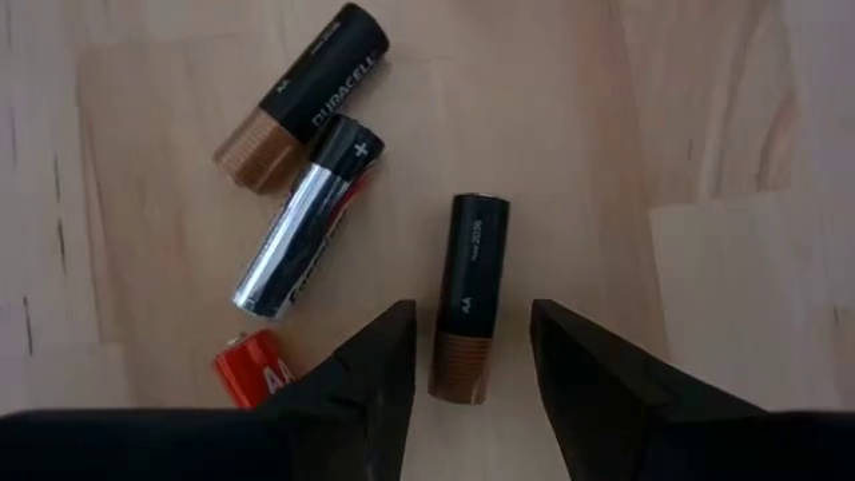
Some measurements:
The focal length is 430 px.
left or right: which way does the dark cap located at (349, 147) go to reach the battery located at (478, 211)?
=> right
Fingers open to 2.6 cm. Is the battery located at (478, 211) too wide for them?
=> no
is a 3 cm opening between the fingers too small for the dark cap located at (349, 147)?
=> no
